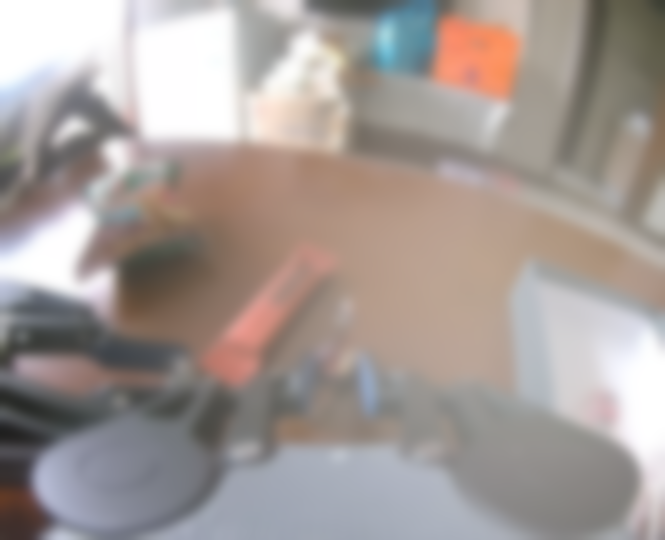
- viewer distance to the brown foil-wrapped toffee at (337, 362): 0.141 m.
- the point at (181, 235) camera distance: 0.224 m.
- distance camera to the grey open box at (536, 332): 0.160 m.
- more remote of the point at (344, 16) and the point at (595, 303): The point at (344, 16).
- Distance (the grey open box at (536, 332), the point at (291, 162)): 0.357 m.
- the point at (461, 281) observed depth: 0.244 m.
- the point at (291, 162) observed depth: 0.396 m.
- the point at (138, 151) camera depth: 0.447 m.
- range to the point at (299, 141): 1.365 m.
